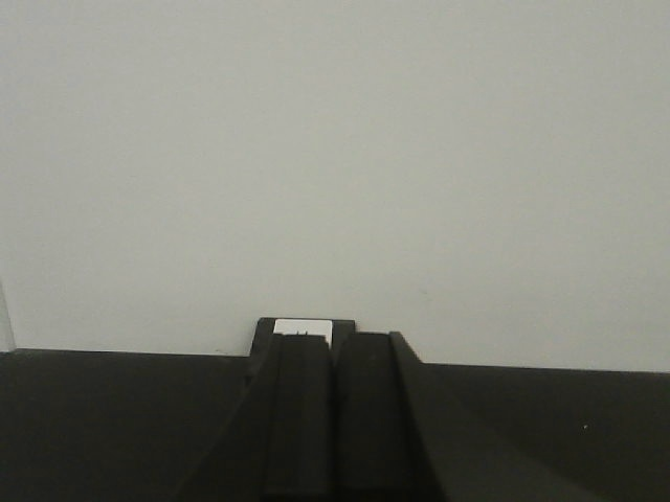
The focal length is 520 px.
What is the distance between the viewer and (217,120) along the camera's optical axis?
75.0 cm

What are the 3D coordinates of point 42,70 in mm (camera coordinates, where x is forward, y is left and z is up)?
(762, 426, 239)

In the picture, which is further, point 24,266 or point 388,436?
point 24,266

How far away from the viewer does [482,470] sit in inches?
2.91

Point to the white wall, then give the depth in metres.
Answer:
[335, 157], 0.744 metres

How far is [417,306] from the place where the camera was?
78.1cm

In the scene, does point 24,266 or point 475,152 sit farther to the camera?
point 24,266

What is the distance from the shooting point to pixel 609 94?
686mm

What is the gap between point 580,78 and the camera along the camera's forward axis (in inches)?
26.97

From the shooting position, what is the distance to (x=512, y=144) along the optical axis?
2.343 ft

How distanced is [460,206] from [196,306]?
43.5cm

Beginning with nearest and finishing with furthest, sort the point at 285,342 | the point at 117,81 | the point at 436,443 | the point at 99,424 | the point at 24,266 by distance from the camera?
the point at 436,443
the point at 285,342
the point at 99,424
the point at 117,81
the point at 24,266

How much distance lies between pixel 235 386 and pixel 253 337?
0.095 m

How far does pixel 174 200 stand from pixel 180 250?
7.9 centimetres

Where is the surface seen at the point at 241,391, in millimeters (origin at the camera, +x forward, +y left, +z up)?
(733, 132, -222)

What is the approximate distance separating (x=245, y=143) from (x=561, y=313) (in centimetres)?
52.0

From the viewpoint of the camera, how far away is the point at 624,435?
0.619 meters

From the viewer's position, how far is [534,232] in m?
0.736
